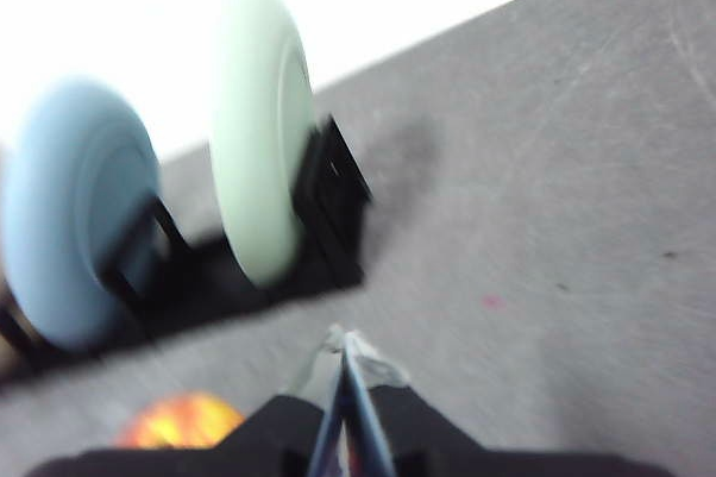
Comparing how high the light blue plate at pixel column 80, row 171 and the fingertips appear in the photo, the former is higher.
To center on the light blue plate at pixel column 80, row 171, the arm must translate left.
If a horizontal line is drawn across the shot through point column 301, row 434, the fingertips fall above it.
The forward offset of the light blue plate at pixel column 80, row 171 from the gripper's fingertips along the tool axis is 23.3 cm.
